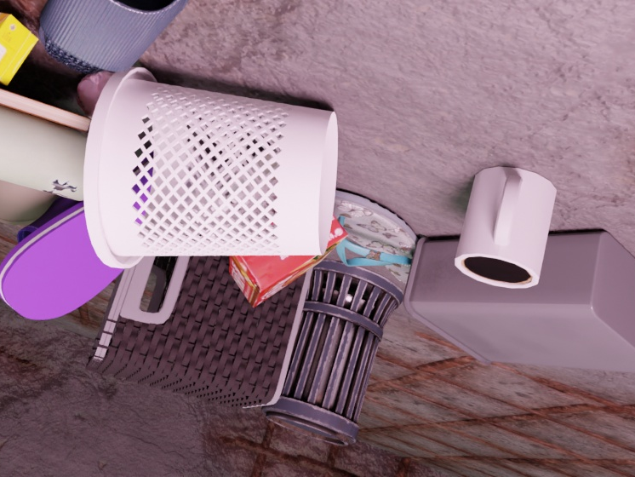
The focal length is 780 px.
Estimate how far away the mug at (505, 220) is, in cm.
71.4
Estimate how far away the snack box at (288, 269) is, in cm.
91.8
